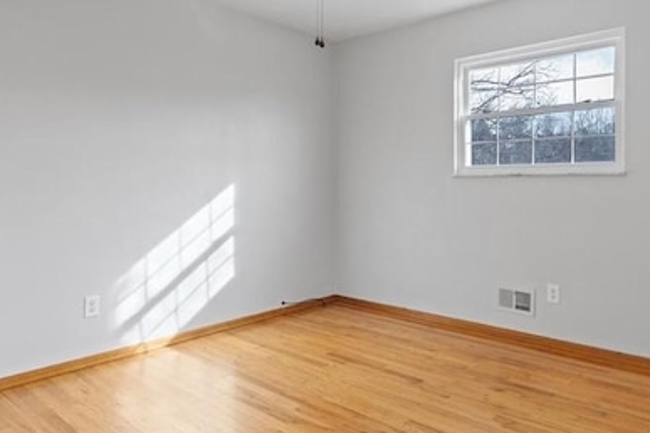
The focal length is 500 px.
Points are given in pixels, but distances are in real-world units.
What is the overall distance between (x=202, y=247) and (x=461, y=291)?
6.54 ft

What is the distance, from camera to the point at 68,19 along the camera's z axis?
3.12 meters

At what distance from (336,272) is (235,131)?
1.68 m

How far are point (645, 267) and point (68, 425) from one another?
3.21 metres

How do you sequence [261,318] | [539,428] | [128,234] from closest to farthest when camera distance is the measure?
[539,428], [128,234], [261,318]

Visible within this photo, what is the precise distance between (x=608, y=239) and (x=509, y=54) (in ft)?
4.83

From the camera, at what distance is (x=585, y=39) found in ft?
10.1

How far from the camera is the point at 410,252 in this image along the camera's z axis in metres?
4.19

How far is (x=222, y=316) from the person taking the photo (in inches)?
158

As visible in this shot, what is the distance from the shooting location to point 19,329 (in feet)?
9.97

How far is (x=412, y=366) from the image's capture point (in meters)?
3.12

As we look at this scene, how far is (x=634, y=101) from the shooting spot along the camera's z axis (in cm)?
288

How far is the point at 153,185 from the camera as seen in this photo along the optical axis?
3.56m

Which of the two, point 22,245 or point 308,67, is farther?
point 308,67

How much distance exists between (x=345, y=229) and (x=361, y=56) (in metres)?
1.61

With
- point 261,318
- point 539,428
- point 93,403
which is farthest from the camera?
point 261,318

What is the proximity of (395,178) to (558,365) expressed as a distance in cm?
194

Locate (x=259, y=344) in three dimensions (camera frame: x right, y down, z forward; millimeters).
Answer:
(-444, 893, 3638)

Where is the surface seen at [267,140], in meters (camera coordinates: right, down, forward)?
(-0.47, -0.66, 4.27)

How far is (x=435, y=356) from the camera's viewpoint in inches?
130

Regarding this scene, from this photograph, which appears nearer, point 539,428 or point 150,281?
point 539,428

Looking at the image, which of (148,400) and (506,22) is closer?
(148,400)

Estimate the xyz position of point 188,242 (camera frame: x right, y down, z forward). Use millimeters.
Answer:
(-975, 180, 3772)
